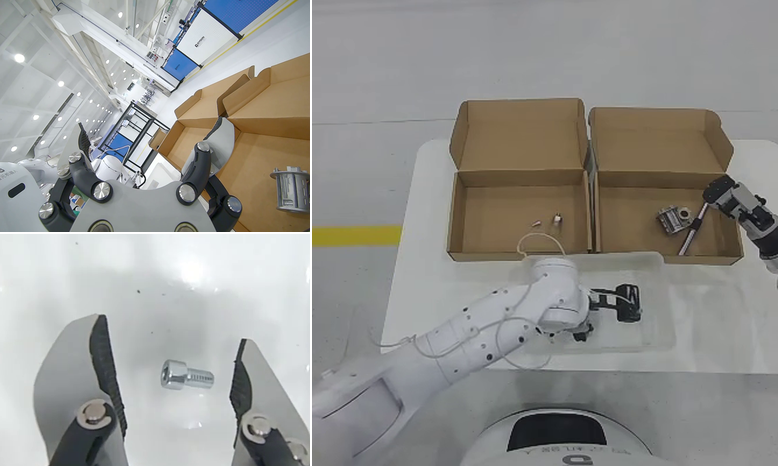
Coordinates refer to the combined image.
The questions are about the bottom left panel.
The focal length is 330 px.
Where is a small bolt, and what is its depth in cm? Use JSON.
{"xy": [188, 377], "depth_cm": 14.6}
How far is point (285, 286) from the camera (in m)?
0.13
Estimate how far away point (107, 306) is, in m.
0.13
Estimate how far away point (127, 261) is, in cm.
12.6
